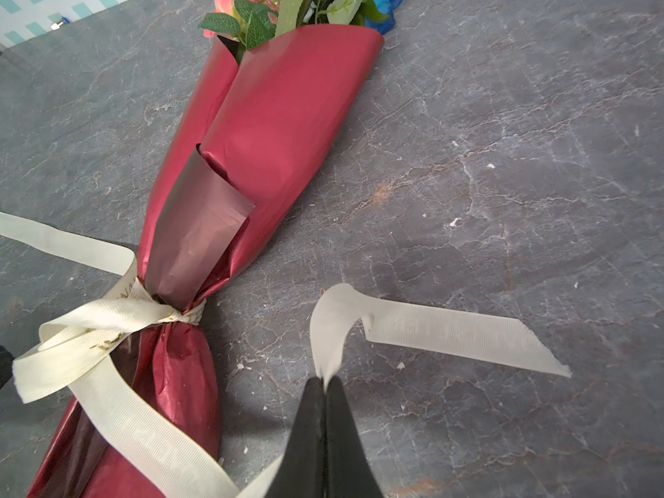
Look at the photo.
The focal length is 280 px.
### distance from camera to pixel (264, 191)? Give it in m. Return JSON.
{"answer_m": 0.174}

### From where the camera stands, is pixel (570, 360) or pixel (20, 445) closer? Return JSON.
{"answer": "pixel (570, 360)"}

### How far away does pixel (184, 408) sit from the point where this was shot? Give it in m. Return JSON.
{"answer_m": 0.164}

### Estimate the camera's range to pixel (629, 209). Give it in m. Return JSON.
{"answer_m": 0.169}

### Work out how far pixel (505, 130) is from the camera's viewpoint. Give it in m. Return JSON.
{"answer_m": 0.203}

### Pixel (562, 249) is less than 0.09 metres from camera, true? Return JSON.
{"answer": false}

